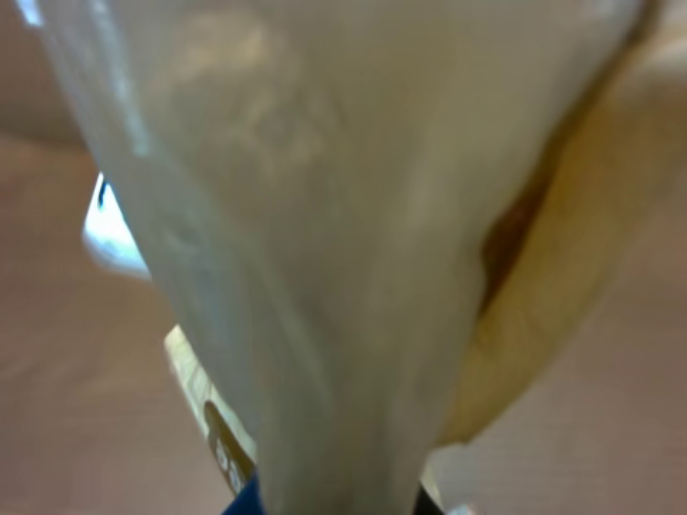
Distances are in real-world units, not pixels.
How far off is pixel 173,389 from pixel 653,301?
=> 49.4 centimetres
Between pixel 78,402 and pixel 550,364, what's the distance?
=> 44.8 centimetres
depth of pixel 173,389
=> 43.3 centimetres
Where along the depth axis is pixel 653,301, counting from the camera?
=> 48.4 centimetres
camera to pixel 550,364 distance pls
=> 45.3 centimetres
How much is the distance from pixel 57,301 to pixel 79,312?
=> 2.7 centimetres
